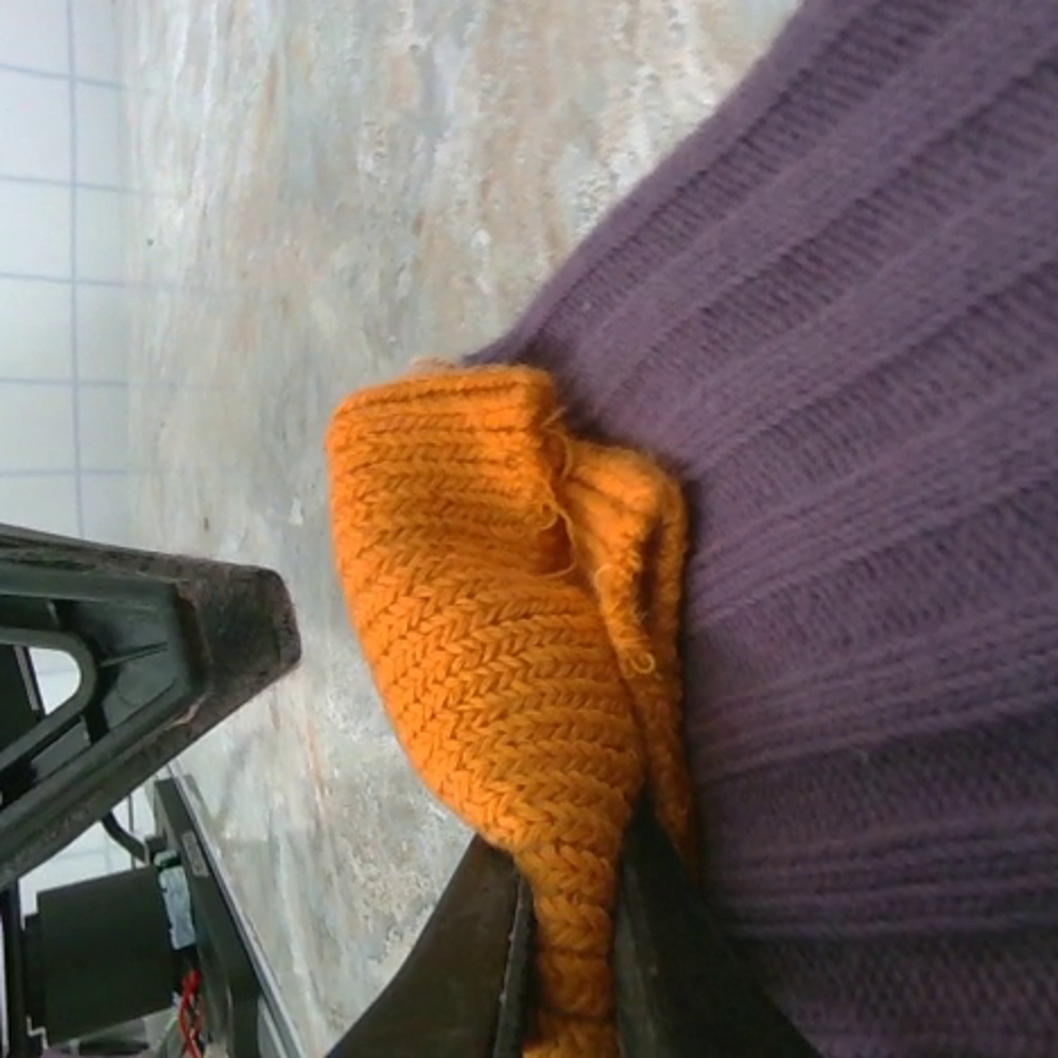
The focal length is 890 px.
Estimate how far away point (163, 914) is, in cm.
38.3
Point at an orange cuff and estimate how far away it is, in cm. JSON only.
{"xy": [498, 629], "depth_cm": 8.5}
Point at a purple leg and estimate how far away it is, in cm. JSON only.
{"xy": [950, 539], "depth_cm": 6.8}
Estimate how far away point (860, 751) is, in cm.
7.3
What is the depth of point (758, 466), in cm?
8.4
